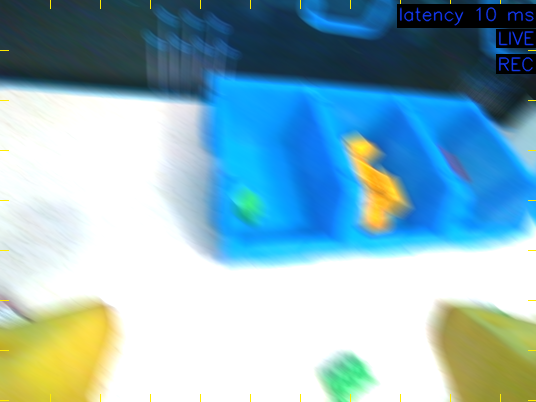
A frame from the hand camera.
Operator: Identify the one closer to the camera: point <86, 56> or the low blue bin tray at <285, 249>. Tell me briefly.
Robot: The low blue bin tray at <285, 249> is closer to the camera.
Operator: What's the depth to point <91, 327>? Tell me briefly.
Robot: Depth: 8.3 centimeters.
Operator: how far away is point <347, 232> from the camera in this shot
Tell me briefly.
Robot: Depth: 38.9 centimeters.
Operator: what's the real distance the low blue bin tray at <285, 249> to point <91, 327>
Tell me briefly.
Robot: The distance is about 30.6 centimeters.
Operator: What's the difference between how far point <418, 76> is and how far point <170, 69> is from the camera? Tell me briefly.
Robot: Point <418, 76> is 9.1 centimeters farther back.
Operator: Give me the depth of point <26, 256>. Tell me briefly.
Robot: 35.9 centimeters from the camera.
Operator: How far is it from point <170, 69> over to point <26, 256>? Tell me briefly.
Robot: That's roughly 35.2 centimeters.
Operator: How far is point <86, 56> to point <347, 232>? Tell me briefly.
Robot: roughly 47.3 centimeters
